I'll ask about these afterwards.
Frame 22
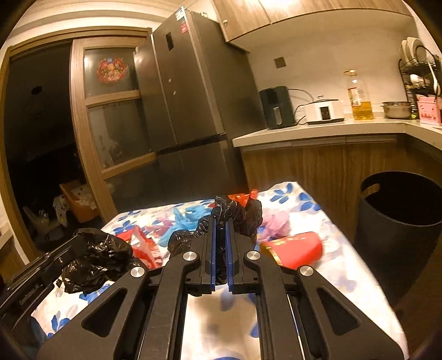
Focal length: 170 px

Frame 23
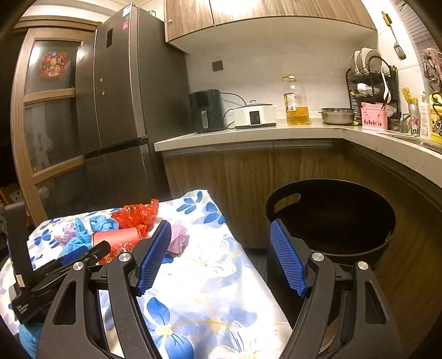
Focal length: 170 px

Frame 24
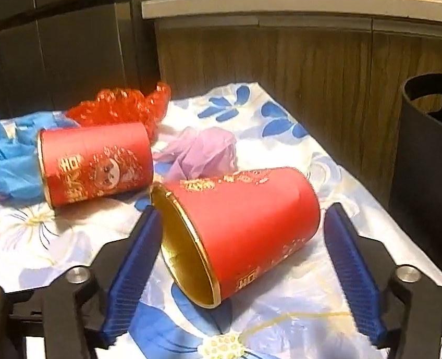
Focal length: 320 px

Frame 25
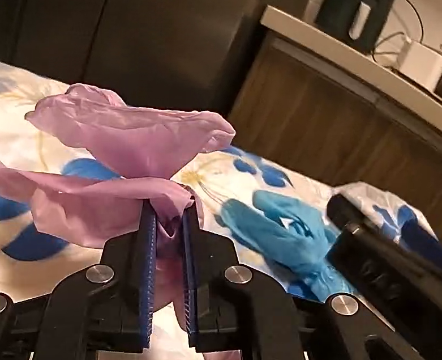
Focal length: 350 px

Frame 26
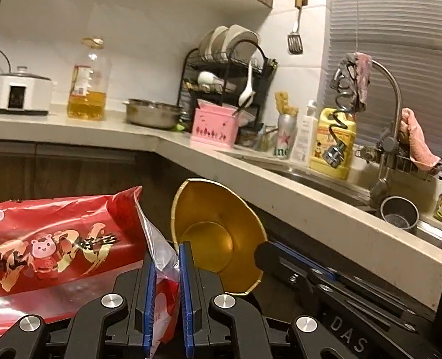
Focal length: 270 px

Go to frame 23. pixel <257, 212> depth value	89 centimetres.
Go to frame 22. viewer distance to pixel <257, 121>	125 centimetres.
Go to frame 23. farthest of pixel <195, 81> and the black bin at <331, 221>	Pixel <195, 81>.
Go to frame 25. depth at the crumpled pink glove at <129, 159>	12 centimetres.
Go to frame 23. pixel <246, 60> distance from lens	109 centimetres.
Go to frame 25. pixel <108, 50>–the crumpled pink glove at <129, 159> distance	79 centimetres.
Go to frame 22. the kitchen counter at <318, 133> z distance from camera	69 centimetres.
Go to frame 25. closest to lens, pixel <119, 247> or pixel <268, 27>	Pixel <119, 247>.
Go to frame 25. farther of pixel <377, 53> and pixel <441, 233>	Pixel <377, 53>.
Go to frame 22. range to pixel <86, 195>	165 centimetres.
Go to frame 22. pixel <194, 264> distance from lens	7 centimetres.
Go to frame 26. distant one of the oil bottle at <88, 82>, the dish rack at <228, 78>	The dish rack.
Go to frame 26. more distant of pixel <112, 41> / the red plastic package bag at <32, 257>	Pixel <112, 41>.
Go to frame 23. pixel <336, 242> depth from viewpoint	29 centimetres.
